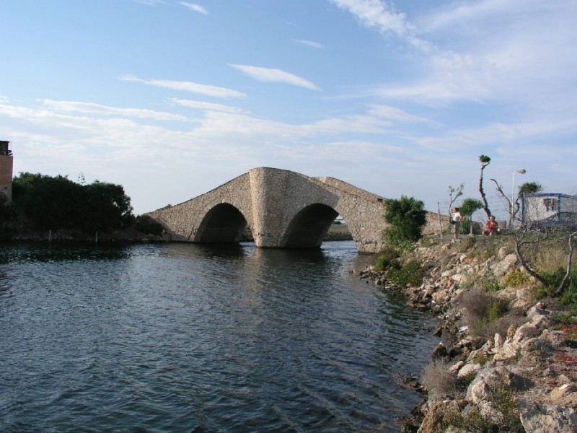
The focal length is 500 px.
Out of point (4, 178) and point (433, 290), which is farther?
point (4, 178)

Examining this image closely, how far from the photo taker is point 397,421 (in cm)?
921

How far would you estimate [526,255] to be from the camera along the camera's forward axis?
17.2m

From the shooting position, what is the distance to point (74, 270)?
30.2 meters

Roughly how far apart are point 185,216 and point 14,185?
65.7 ft

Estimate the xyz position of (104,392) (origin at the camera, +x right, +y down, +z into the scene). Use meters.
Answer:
(-3.86, 3.68, 10.57)

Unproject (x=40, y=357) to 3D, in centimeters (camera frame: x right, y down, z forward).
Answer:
(-623, 354, 1269)

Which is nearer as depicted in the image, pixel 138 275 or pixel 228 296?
pixel 228 296

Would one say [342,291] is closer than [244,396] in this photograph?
No

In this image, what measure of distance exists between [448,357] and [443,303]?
7.18 metres

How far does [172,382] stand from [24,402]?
2919mm

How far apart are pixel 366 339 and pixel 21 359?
30.4 feet

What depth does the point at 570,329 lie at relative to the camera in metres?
10.5

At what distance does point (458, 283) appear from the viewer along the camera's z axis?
65.2 ft

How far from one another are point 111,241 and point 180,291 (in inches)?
1612

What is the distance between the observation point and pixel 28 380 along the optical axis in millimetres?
11055

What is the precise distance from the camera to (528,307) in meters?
13.6

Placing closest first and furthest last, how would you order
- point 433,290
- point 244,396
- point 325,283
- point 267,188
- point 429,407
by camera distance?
1. point 429,407
2. point 244,396
3. point 433,290
4. point 325,283
5. point 267,188

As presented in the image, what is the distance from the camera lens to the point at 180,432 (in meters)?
8.77

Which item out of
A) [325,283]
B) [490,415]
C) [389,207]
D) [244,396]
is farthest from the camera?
[389,207]

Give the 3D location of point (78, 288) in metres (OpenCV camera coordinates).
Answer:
(-9.77, 3.35, 23.55)

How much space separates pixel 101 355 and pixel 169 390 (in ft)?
10.7

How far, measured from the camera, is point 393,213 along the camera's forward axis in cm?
3603
